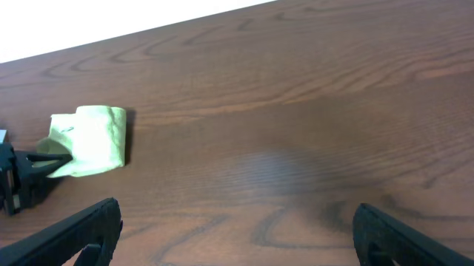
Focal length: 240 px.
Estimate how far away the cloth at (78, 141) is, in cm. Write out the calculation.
True span ≈ 15.6 cm
Endpoints: (39, 141), (124, 141)
Apparent span = 124 - 39 = 85 px
Distance = focal length × true span / apparent span = 240 × 15.6 / 85 = 44.0 cm
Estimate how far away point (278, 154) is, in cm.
36.9
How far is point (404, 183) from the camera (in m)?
0.311
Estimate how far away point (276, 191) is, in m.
0.337
